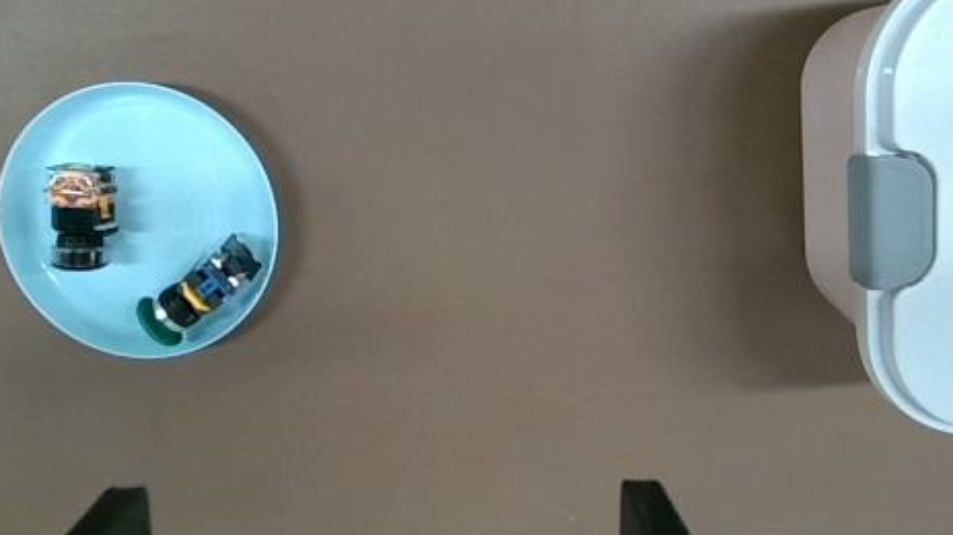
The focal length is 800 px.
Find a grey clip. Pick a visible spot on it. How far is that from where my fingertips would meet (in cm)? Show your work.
Where the fingertips would meet: pixel (390, 501), depth ≈ 16.4 cm
Grey clip: pixel (898, 223), depth ≈ 37.1 cm
Forward = object depth - fingertip depth = 37.1 - 16.4 = 20.7 cm
Right of the fingertips ≈ 22.4 cm
Down from the fingertips ≈ -5.1 cm
Total distance = sqrt(forward^2 + right^2 + down^2) = sqrt(20.7^2 + 22.4^2 + (-5.1)^2) = 30.9 cm
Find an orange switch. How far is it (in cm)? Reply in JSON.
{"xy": [81, 215], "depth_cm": 50.3}
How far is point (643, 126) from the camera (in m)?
0.518
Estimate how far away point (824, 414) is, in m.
0.553
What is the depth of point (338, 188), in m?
0.529
